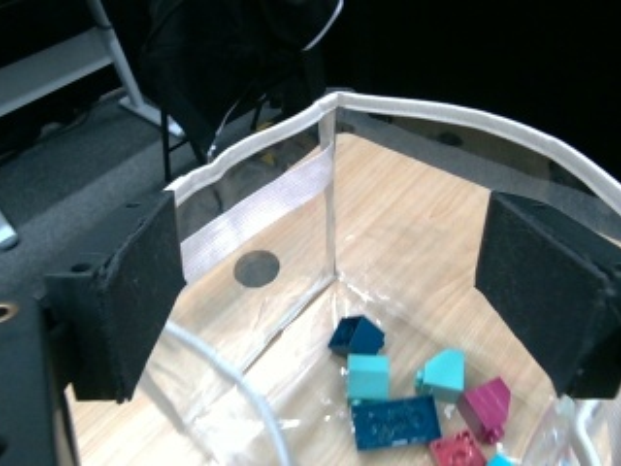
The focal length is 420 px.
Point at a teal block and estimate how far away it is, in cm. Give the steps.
Location: (439, 377)
Endpoints: (438, 399), (442, 353)
Apparent span = √((442 − 438)² + (399 − 353)²) = 46 px
Real span ≈ 3.5 cm
Distance = focal length × real span / apparent span = 420 × 3.5 / 46 = 32.0 cm
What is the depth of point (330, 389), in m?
0.354
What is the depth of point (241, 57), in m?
1.008
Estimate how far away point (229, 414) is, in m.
0.348
